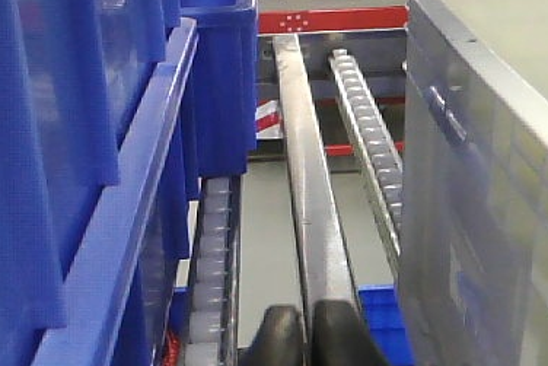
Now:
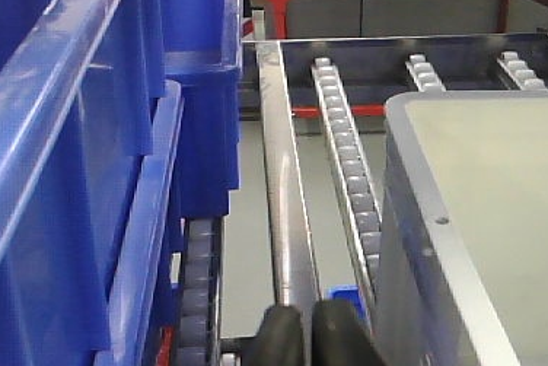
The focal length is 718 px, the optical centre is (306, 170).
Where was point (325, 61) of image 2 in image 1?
[343, 52]
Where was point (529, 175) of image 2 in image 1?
out of view
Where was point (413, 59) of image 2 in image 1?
hidden
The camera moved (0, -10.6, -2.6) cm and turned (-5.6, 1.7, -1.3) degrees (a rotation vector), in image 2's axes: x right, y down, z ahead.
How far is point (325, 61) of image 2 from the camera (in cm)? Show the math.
Same point in image 1: (343, 52)
Lens distortion: small
Corrected for the turn = (343, 52) rotated by (5.6, -1.7, 1.3) degrees = (326, -21)
Parallax in y = -21 - 61 = -82 px
Pixels from centre = -21 - 170 = -191 px
Depth = (focal length * move down - pixels from centre * move ahead) / parallax = (718 * (-10.6) - (-191) * (-2.6)) / (-82) = (-7610.8 - 496.6) / (-82) = -8107.4 / (-82) = 98.9 cm
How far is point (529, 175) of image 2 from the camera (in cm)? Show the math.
Same point in image 1: out of view, so can't triangulate
Depth by eye ~ 47.1 cm
